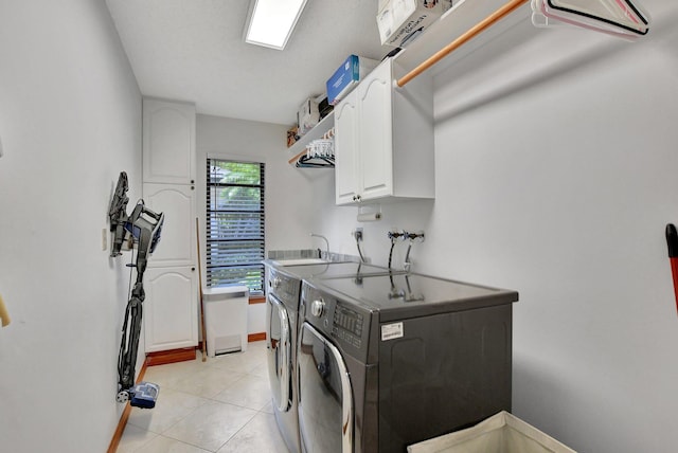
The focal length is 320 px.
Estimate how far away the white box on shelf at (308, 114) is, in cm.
310.5
